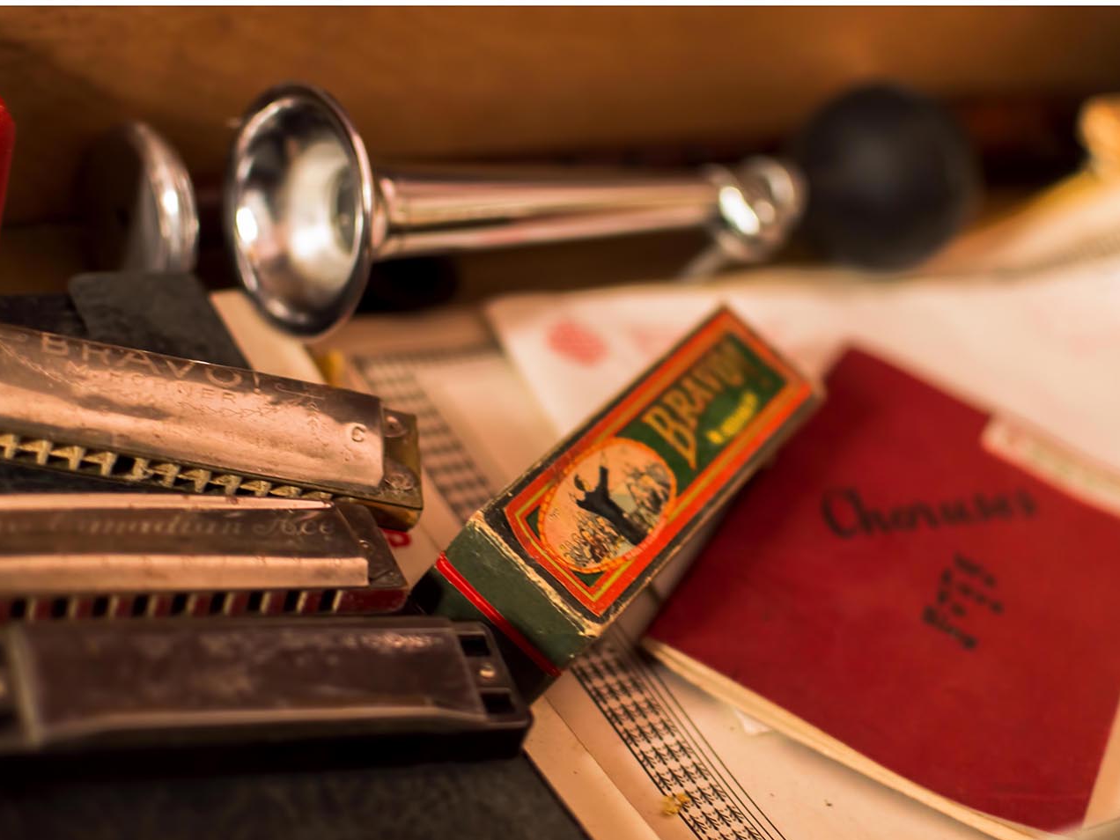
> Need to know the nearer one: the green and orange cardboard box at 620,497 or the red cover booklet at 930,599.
The green and orange cardboard box
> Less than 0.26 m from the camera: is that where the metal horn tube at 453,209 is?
No
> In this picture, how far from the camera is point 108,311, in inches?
Around 14.6 in
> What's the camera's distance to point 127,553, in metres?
Around 0.319 m
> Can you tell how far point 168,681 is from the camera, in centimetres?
Around 30.3 cm
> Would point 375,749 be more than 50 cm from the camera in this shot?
No
